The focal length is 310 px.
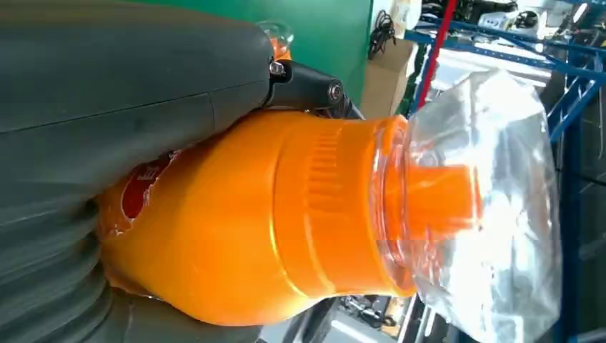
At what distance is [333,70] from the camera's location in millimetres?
662
